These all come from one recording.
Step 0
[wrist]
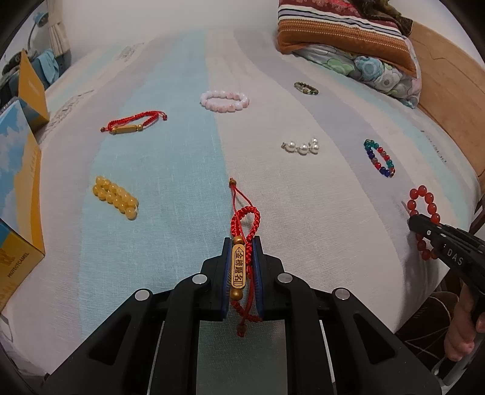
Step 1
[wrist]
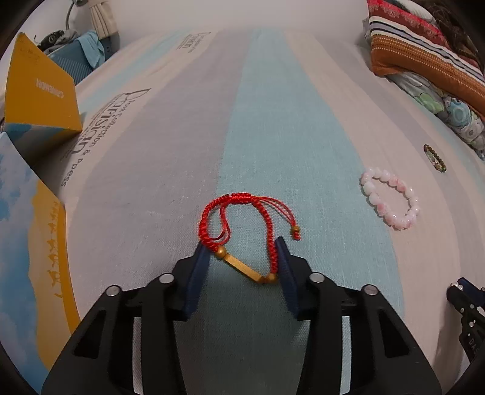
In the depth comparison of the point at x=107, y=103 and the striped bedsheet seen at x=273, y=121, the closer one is the striped bedsheet seen at x=273, y=121.
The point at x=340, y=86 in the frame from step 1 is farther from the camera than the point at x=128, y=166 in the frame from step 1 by 13.7cm.
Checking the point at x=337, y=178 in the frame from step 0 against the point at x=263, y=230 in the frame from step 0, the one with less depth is the point at x=263, y=230 in the frame from step 0.
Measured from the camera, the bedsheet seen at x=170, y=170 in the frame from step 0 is 16.6cm away.
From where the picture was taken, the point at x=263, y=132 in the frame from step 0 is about 21.3cm away.
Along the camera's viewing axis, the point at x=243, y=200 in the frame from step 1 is 13.8cm out.
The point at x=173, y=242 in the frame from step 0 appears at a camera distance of 13.1cm.
